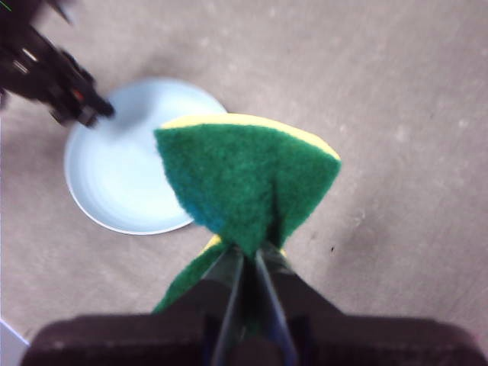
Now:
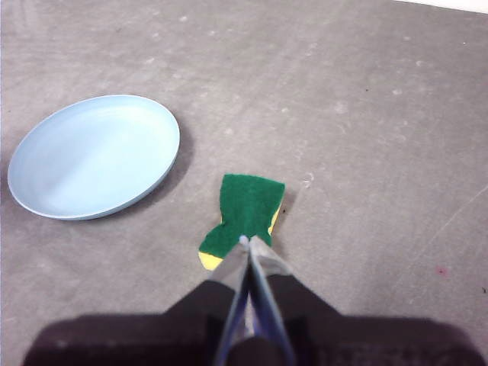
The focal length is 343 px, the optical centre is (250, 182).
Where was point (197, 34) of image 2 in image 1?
[255, 13]
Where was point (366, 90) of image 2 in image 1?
[431, 116]
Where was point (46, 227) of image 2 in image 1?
[106, 232]
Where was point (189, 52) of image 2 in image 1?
[246, 36]
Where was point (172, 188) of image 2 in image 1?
hidden
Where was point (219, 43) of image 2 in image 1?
[279, 28]
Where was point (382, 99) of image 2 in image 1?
[447, 130]
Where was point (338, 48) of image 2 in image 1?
[408, 55]
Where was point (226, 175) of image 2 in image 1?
hidden
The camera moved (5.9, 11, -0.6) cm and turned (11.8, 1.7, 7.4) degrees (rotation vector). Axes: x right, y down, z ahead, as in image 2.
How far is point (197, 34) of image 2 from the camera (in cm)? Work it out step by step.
In image 1: (255, 13)
Lens distortion: small
Corrected for the turn = (255, 13) rotated by (-11.8, -1.7, -7.4) degrees = (229, 95)
Disparity in y = 95 − 34 = 61 px
Pixels from centre = 95 − 182 = -87 px
Depth = (focal length × move down − pixels from centre × move ahead) / disparity = (343 × 11 − (-87) × (-0.6)) / 61 = (3773 − 52.2) / 61 = 3720.8 / 61 = 61.0 cm
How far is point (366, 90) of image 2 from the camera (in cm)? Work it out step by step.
In image 1: (431, 116)
Lens distortion: small
Corrected for the turn = (431, 116) rotated by (-11.8, -1.7, -7.4) degrees = (409, 167)
Disparity in y = 167 − 90 = 77 px
Pixels from centre = 167 − 182 = -15 px
Depth = (focal length × move down − pixels from centre × move ahead) / disparity = (343 × 11 − (-15) × (-0.6)) / 77 = (3773 − 9) / 77 = 3764 / 77 = 48.9 cm
